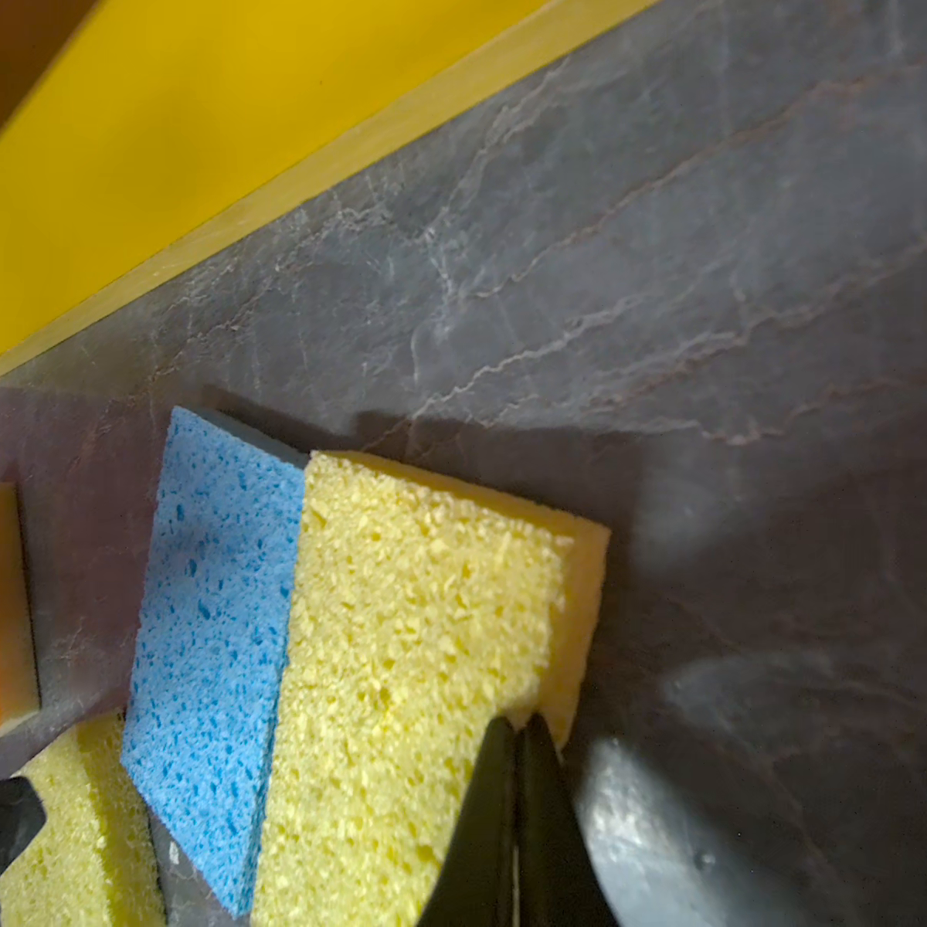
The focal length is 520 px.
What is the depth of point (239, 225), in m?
0.17
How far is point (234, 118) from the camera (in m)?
0.16
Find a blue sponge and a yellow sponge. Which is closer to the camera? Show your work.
Blue sponge: pixel (217, 596), depth ≈ 15.4 cm
Yellow sponge: pixel (449, 577), depth ≈ 10.0 cm
Depths: 10.0 < 15.4
Closer to the camera: yellow sponge
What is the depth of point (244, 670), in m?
0.14
